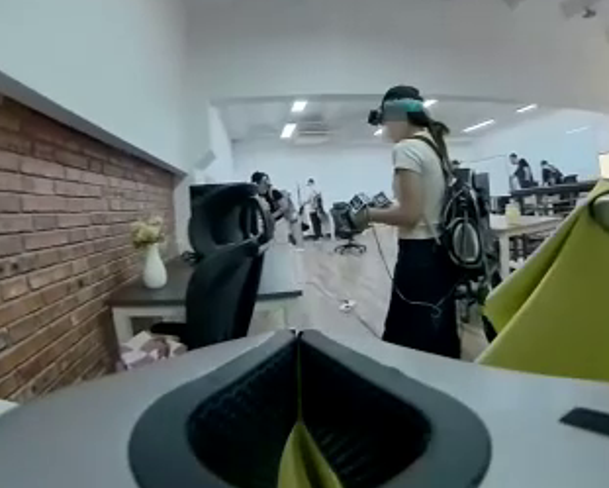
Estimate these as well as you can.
Tell me how far into the scene the spot at (183, 294) sits, measured from the camera. Say it as you would aloud.
=> four feet
How far would I have to move to get from the spot at (531, 240) to the spot at (196, 230) in a straight line? Say it as you would aloud.
=> thirteen feet
Distance from camera: which is greater, the spot at (196, 230) or the spot at (200, 116)?
=> the spot at (200, 116)
What's the 3D distance the spot at (351, 49) to the spot at (235, 159)? Say it as you would aloud.
=> ten feet
Quick check: how far is the spot at (200, 116) from the spot at (183, 294)? Say it as you would aloud.
=> six feet
